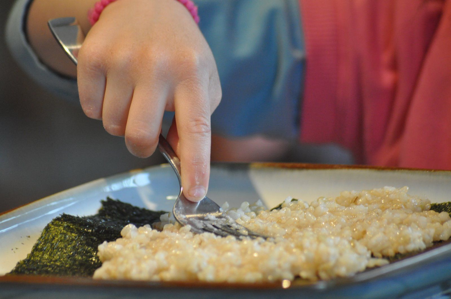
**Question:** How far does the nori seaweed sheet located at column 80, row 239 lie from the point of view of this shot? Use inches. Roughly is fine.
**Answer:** Approximately 11 inches.

